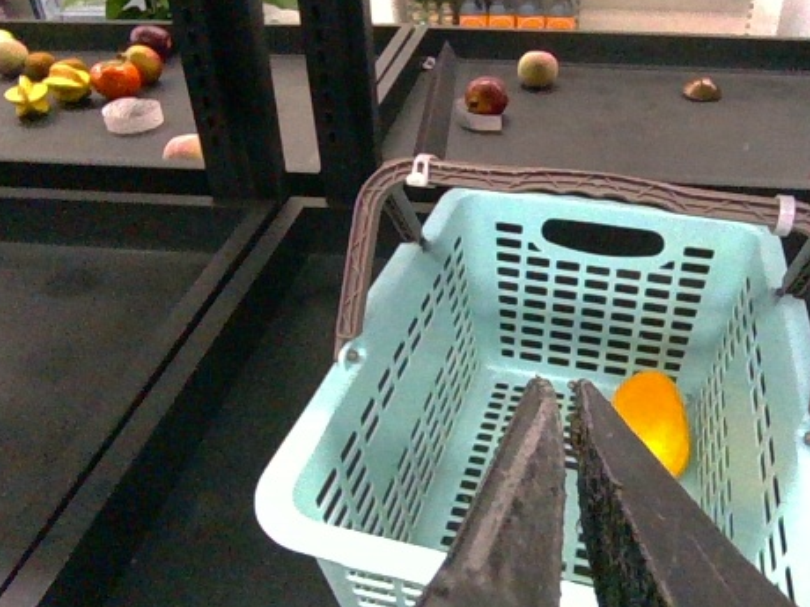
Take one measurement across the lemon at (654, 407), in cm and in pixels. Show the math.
Actual size ~ 7.6 cm
Edge pixels: (628, 378), (690, 447)
Size in the image = sqrt((690 - 628)**2 + (447 - 378)**2) = 93 px
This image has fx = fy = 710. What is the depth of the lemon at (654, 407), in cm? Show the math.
Distance = focal length * actual size / size in the image = 710 * 7.6 / 93 = 58.0 cm
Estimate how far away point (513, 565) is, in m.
0.07
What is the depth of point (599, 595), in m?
0.08
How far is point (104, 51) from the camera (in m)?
1.66
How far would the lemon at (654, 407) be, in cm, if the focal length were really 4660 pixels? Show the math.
Distance = focal length * actual size / size in the image = 4660 * 7.6 / 93 = 380.8 cm
